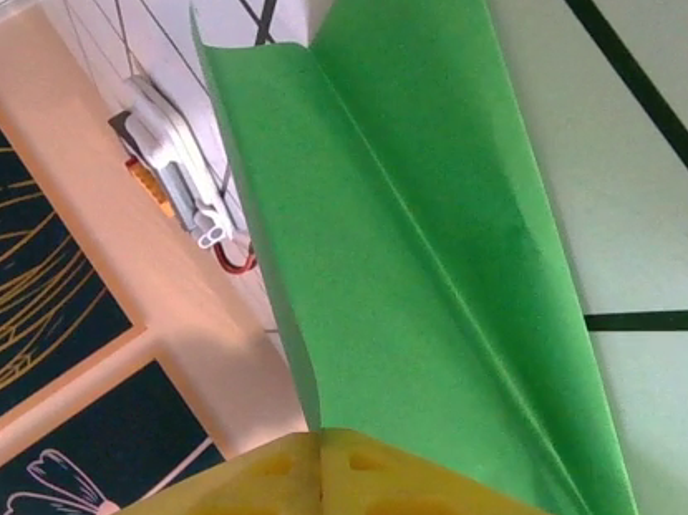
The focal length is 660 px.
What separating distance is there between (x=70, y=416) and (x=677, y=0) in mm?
723

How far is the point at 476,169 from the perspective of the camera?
0.123 m

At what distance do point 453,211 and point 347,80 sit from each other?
0.037m

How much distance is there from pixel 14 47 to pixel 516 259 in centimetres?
75.1

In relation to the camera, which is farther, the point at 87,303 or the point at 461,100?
the point at 87,303

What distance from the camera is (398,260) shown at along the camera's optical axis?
0.468ft

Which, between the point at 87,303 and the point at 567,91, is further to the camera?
the point at 87,303

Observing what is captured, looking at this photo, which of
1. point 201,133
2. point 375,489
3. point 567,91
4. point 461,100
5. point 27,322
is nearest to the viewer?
point 375,489

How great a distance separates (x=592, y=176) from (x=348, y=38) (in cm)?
5.9

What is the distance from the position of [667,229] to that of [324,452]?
59 millimetres

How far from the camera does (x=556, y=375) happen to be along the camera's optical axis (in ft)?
0.453

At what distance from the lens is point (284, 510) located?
70 millimetres

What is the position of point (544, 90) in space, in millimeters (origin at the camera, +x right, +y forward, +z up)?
(30, 100, 25)

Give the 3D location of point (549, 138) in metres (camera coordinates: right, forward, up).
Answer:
(0.033, 0.106, 0.019)

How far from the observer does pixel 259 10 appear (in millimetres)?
172

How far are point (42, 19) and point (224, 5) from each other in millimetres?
642

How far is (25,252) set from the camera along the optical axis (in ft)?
2.276

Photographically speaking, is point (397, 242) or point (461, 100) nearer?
point (461, 100)

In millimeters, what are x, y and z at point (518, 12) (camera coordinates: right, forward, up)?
(25, 94, 35)

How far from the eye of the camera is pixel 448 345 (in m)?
0.142

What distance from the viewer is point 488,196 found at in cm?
12.5

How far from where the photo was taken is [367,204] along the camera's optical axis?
14.3cm

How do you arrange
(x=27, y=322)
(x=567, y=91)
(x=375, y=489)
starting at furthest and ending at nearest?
(x=27, y=322)
(x=567, y=91)
(x=375, y=489)
